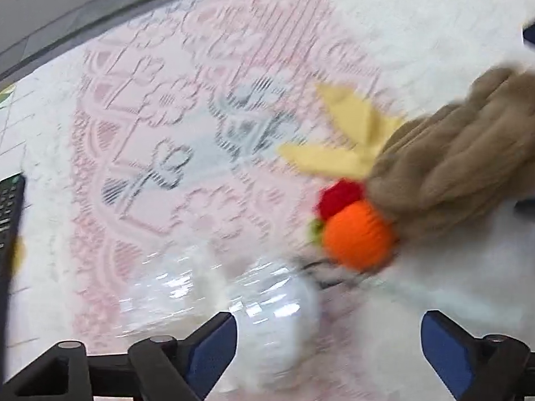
A gripper closing on the orange crocheted ball at (357, 238) needs an opening of about 4 cm.
Measured from the camera, the red tuft is 24 cm away.
The direct distance between the red tuft at (344, 192) and the orange crocheted ball at (357, 238) works out to 3 cm.
